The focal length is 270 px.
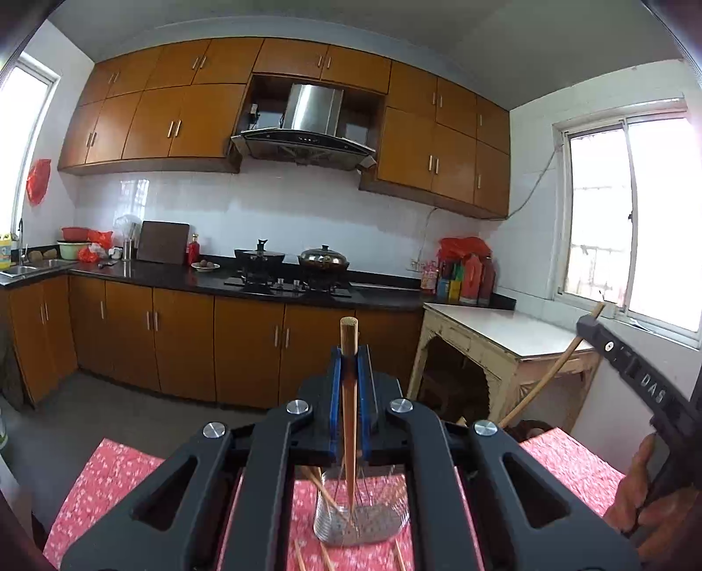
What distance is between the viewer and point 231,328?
1306 mm

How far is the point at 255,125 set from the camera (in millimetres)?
1638

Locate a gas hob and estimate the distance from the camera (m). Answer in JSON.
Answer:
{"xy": [287, 288], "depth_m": 1.471}

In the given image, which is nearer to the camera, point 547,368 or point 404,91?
point 547,368

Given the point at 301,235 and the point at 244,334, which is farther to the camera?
the point at 301,235

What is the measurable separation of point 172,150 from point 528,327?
7.337 feet

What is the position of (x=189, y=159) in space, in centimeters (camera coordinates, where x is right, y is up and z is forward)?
(-97.8, 76.7, 131.0)

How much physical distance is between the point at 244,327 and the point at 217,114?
50.26 inches

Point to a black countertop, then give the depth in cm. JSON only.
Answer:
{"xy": [176, 275], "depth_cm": 136.1}

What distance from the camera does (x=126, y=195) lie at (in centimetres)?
148.6

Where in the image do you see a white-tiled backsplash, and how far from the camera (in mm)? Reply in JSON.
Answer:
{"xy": [285, 211], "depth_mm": 1807}

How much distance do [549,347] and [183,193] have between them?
2.322 m

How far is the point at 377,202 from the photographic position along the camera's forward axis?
194.4cm

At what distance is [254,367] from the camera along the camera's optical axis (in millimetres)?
1373

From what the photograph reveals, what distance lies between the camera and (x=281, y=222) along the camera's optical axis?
71.39 inches

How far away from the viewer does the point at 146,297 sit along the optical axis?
116.2cm

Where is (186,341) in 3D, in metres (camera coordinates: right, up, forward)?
(-0.892, -0.306, 1.258)

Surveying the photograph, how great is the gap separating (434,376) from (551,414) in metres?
0.884

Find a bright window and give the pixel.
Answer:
[22, 132]

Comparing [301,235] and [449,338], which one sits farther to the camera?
[301,235]

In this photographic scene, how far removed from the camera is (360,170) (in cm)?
182.6
